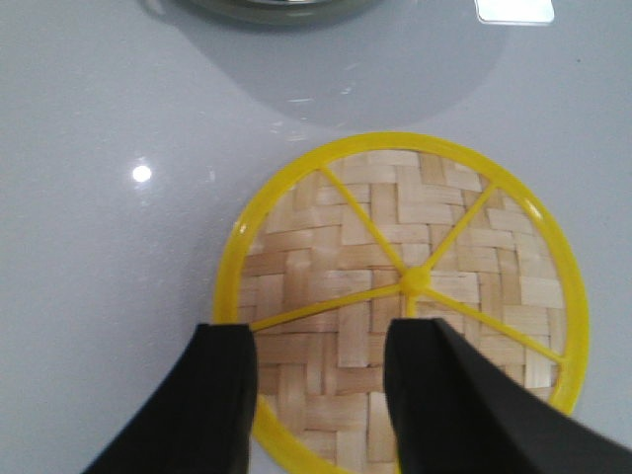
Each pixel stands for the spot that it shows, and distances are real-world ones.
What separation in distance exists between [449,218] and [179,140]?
0.616 feet

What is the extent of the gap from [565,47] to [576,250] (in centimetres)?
17.2

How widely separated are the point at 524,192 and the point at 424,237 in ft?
0.273

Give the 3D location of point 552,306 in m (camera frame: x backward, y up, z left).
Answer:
(-0.281, -0.046, -0.137)

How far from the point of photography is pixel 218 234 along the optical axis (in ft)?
1.025

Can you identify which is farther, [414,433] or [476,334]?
[476,334]

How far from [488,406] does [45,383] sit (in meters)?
0.271

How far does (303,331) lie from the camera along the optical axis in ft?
0.859

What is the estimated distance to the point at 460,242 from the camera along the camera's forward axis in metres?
0.282

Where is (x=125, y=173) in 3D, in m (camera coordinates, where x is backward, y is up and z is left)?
(-0.325, 0.035, 0.124)

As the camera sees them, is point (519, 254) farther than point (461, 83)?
No

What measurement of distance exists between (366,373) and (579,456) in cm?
19.2

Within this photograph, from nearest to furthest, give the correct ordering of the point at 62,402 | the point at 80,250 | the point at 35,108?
1. the point at 62,402
2. the point at 80,250
3. the point at 35,108

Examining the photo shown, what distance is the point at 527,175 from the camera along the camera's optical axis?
0.342 m

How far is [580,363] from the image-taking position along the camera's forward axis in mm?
273

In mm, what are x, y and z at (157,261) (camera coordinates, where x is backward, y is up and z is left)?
(-304, -22, 97)

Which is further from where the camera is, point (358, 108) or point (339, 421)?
point (358, 108)

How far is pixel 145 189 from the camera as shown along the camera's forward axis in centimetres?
32.1

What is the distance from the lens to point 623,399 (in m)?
0.290

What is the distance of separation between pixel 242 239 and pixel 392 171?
10.2 centimetres

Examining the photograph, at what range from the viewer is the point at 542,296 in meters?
0.281

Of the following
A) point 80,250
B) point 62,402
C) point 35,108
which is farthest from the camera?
point 35,108

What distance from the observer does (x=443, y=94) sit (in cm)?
36.4
